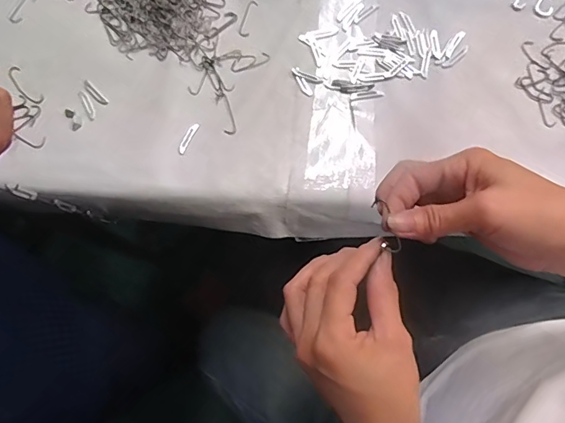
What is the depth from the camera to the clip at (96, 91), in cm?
47.6
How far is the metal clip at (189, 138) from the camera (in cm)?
46.2
